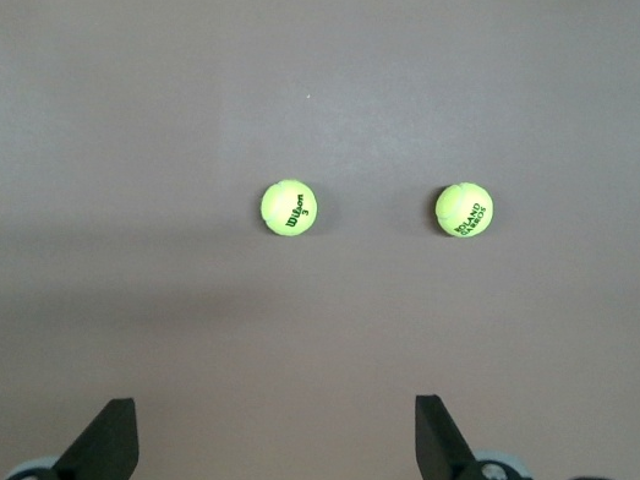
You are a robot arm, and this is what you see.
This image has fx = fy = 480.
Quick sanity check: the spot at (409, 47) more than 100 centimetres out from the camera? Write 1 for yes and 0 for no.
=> 0
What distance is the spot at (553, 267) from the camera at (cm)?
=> 65.1 centimetres.
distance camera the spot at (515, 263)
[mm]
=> 646 millimetres.
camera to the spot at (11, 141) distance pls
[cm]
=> 57.1 centimetres.
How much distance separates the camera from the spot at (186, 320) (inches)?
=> 24.5 inches.
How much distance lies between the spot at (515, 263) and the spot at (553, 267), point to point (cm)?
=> 5.4 centimetres.
